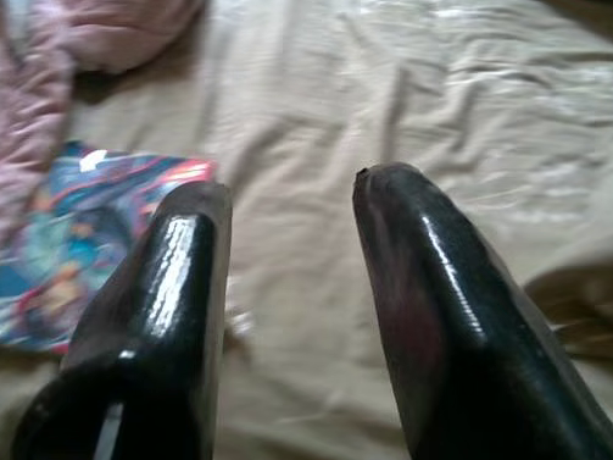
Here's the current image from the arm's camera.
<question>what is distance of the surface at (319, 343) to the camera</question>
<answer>The depth is 40.0cm.</answer>
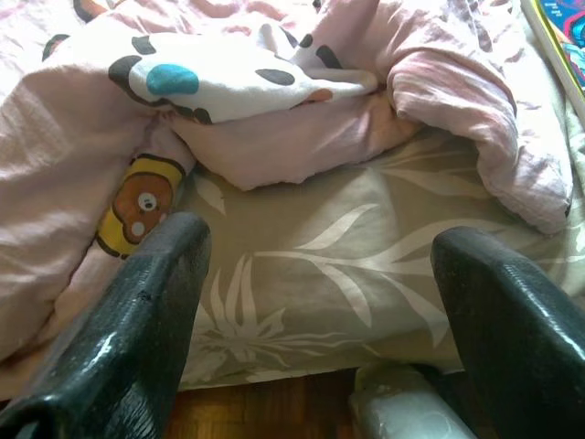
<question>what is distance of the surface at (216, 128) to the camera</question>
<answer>The depth is 24.7cm.</answer>
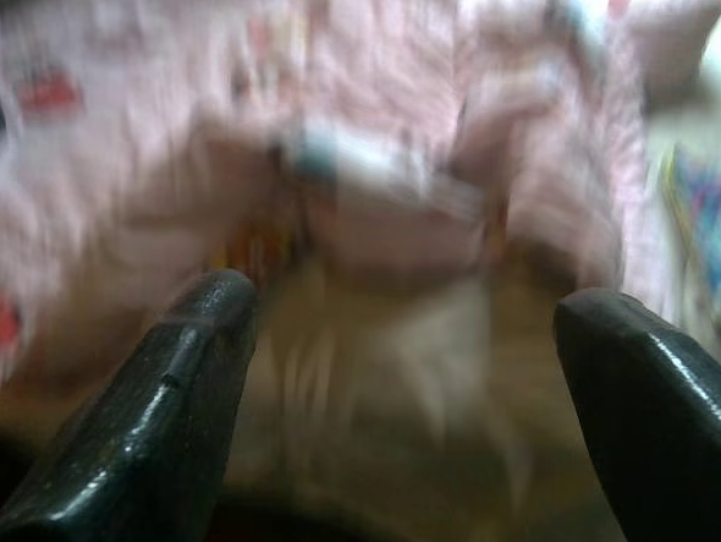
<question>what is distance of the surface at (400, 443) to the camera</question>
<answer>The depth is 36.9cm.</answer>
